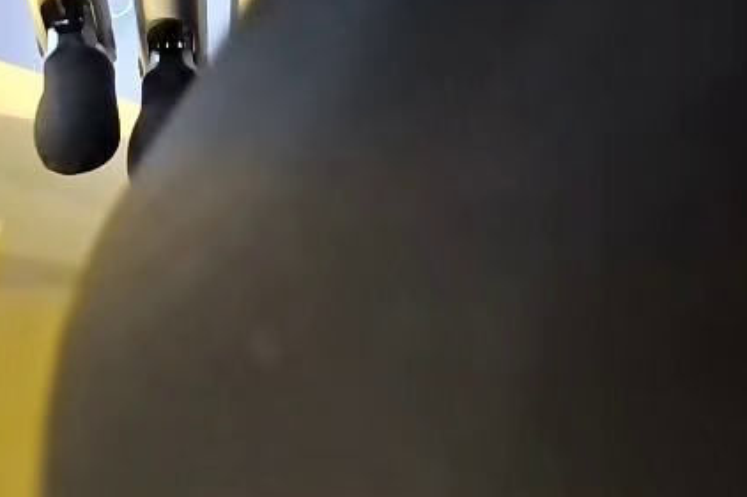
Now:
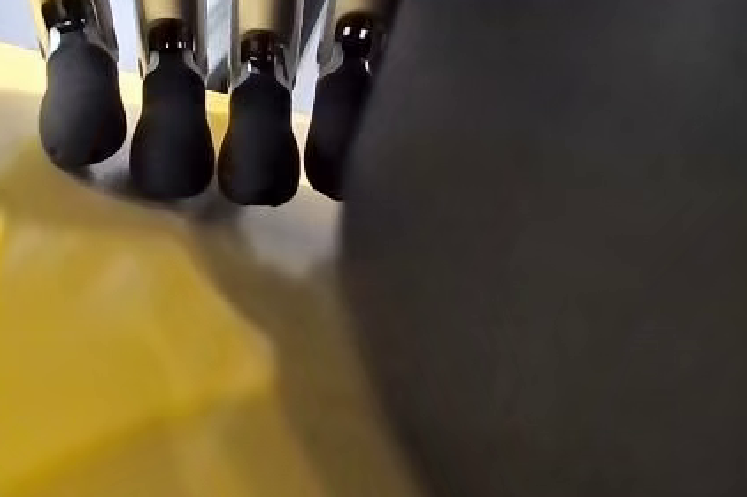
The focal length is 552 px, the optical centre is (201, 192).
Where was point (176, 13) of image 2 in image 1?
on the gripper
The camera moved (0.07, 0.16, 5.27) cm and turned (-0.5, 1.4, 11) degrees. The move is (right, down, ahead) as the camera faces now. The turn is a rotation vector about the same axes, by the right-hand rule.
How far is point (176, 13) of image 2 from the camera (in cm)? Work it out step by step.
Same point in image 1: it moves with the camera, so can't triangulate
Estimated depth: about 11.7 cm
